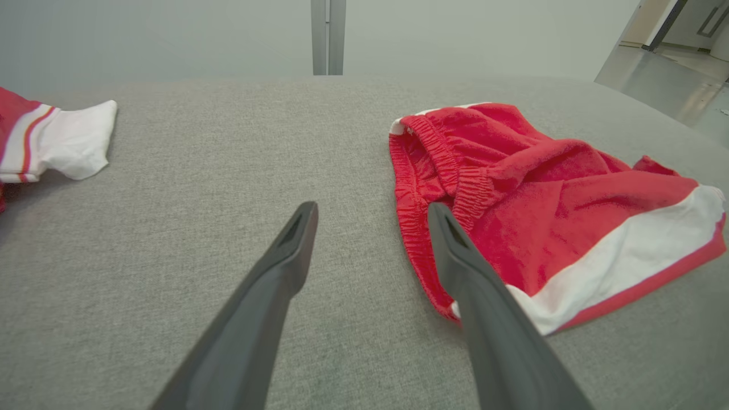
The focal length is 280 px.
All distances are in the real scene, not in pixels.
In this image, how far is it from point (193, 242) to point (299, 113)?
17.5cm

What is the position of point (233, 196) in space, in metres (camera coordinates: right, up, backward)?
(-0.095, 0.000, -0.202)

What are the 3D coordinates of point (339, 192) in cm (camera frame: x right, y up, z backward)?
(-2.0, 0.3, -21.6)

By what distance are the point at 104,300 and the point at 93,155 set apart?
0.126 meters

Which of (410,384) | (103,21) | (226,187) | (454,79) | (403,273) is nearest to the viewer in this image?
(410,384)

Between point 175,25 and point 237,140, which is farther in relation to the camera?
point 175,25

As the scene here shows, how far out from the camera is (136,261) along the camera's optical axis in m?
0.161

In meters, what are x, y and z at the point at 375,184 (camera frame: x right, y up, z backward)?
(0.009, 0.010, -0.226)

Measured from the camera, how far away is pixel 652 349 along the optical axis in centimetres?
16.8

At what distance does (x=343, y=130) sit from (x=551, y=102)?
13.09 inches

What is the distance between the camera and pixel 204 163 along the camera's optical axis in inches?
8.83

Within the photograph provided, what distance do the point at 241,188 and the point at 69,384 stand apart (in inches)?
5.42

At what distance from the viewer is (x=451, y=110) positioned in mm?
226

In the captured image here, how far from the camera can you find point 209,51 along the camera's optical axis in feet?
1.934

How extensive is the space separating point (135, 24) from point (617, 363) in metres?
0.827

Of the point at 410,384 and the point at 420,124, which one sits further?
the point at 420,124

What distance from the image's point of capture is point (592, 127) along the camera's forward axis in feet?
1.181

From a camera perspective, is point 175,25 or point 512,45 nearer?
point 175,25

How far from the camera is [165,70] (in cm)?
58.7

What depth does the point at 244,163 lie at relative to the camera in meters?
0.228

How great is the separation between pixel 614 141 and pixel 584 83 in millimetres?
272

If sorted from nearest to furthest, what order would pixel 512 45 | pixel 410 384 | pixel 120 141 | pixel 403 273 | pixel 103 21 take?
pixel 410 384 → pixel 403 273 → pixel 120 141 → pixel 103 21 → pixel 512 45

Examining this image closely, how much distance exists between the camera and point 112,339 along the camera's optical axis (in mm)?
133
